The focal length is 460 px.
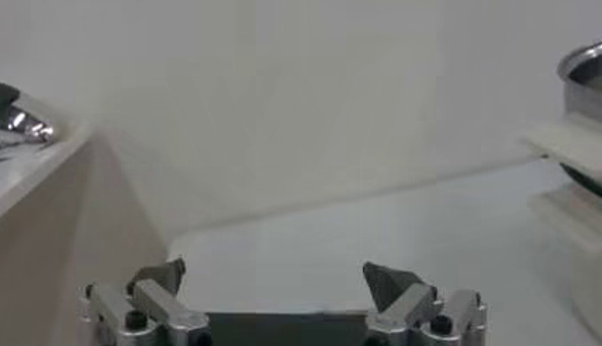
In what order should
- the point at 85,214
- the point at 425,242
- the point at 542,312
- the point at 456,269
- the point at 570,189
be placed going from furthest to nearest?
the point at 85,214, the point at 425,242, the point at 456,269, the point at 542,312, the point at 570,189

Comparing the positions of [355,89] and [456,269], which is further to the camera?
[355,89]

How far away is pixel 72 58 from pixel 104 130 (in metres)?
0.112

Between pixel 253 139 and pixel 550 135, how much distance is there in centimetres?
43.1

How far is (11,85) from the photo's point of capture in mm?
634

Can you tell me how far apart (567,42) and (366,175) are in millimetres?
333

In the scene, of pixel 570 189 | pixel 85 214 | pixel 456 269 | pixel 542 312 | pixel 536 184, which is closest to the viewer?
pixel 570 189

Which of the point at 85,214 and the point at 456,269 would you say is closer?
the point at 456,269

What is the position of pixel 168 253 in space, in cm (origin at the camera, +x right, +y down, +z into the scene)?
(-21.9, 13.2, 74.7)

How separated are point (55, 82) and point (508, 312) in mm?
637

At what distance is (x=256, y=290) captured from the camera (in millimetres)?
558

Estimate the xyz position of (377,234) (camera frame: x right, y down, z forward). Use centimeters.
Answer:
(9.9, 8.0, 62.2)

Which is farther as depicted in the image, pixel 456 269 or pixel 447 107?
pixel 447 107

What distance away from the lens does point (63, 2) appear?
59.8 centimetres

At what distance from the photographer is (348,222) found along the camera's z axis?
0.661 m

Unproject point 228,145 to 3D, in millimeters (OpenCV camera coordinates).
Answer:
(-110, -41, 690)

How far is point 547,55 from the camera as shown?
677 millimetres

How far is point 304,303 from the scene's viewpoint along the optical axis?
1.714ft

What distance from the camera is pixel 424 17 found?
0.645 m

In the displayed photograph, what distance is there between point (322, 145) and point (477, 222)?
0.773 feet

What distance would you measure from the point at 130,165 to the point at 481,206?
50.6cm

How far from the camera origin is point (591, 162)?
11.58 inches

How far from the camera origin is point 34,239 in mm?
724
